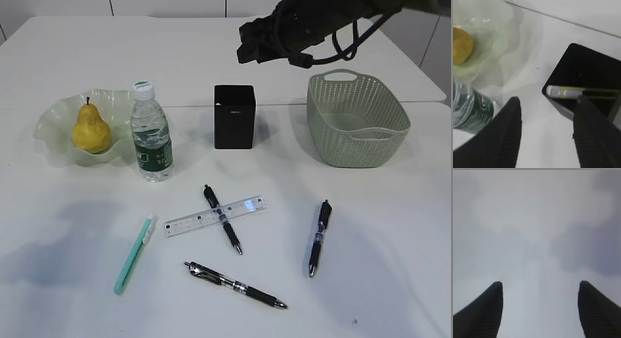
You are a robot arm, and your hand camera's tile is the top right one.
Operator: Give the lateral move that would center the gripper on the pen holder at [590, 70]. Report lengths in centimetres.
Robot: 5.3cm right
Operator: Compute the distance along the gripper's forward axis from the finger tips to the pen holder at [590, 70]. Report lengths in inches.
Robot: 4.4in
